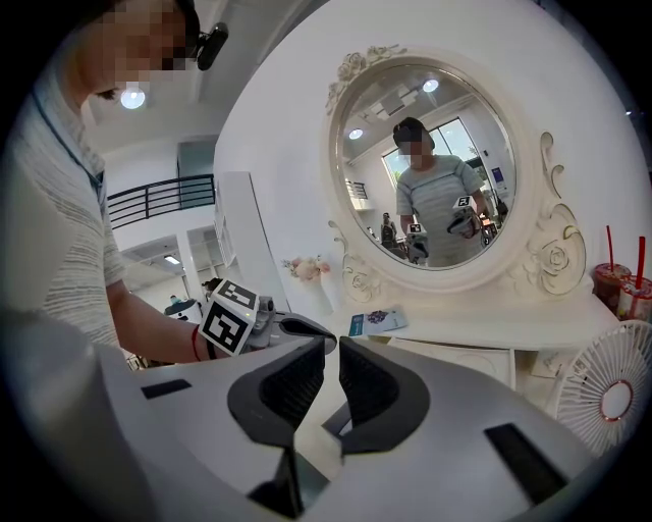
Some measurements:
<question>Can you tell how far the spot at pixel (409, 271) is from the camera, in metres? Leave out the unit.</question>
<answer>0.380</answer>
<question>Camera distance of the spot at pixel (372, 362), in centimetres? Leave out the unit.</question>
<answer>7.0</answer>
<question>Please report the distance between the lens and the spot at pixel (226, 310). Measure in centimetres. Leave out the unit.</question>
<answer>15.7</answer>
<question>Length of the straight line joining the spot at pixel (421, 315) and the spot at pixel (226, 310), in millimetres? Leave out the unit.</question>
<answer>417</answer>
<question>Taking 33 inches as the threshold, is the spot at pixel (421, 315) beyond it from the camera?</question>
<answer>no</answer>
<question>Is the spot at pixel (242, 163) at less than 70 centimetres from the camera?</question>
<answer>no</answer>
